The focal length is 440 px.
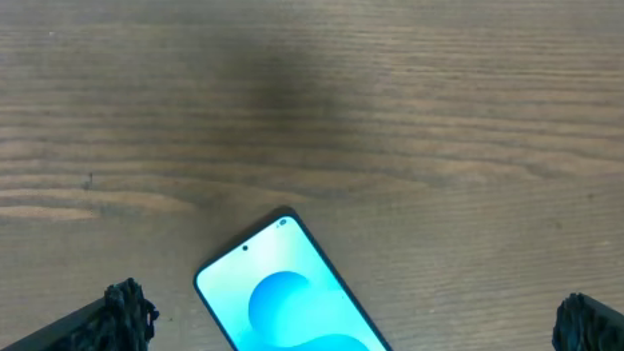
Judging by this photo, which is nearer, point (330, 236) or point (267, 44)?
point (330, 236)

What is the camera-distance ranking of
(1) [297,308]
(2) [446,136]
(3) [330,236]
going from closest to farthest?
(1) [297,308] < (3) [330,236] < (2) [446,136]

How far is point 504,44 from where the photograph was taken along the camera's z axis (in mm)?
345

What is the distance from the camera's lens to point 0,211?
11.18 inches

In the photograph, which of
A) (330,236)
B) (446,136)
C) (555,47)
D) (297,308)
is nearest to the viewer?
(297,308)

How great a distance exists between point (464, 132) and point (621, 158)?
5.24 inches

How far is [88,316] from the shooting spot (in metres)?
0.085

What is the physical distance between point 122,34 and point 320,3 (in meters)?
0.149

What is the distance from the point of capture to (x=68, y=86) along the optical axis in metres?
0.310

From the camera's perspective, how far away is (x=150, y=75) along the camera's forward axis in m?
0.316

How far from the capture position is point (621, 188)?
1.035ft

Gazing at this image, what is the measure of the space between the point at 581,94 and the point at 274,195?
263 mm

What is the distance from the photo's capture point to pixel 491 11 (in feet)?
1.162

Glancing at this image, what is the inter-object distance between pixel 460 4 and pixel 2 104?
347 mm

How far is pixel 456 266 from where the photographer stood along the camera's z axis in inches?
11.46

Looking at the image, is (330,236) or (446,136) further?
(446,136)

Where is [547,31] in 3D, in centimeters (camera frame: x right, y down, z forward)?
(20.3, -12.4, 35.3)

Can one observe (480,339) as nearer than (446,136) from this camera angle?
Yes

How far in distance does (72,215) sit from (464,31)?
1.038 feet

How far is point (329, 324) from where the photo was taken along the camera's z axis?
0.877 ft

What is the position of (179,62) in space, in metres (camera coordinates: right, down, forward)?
(-0.094, -0.082, 0.321)

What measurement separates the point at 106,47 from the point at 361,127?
19.1cm

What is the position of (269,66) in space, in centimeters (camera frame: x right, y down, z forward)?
(-3.1, -8.1, 32.5)
